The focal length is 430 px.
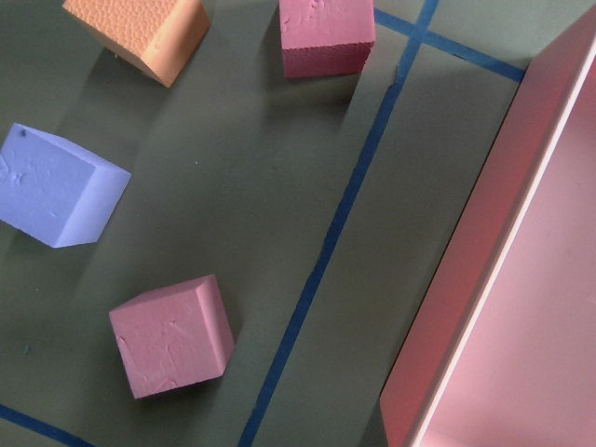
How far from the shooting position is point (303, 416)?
336 millimetres

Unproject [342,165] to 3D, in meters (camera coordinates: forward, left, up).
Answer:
(0.332, -0.033, 0.044)

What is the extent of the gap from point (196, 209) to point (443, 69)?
0.720ft

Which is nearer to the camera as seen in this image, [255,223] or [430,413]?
[430,413]

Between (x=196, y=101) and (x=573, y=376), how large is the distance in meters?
0.361

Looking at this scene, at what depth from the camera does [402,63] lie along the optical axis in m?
0.331

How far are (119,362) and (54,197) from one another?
0.140m

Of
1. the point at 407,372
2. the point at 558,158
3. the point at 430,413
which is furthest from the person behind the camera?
the point at 558,158

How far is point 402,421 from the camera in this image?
0.267m

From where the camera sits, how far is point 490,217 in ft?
0.886

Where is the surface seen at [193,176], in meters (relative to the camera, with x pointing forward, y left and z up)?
(0.333, 0.082, 0.035)

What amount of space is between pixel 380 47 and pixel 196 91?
145 mm

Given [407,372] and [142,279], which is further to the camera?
[142,279]

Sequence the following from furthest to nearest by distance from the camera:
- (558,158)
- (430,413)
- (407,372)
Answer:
(558,158)
(407,372)
(430,413)

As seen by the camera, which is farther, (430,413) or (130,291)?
(130,291)

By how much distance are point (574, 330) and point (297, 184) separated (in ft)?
0.793

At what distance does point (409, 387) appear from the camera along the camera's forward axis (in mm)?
282

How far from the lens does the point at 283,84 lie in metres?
0.331

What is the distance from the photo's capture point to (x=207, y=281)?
30.9 centimetres

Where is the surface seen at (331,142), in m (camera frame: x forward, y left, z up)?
(0.332, -0.025, 0.062)

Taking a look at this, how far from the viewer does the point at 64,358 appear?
0.336 metres

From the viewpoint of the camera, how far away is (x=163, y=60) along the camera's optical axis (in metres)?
0.299
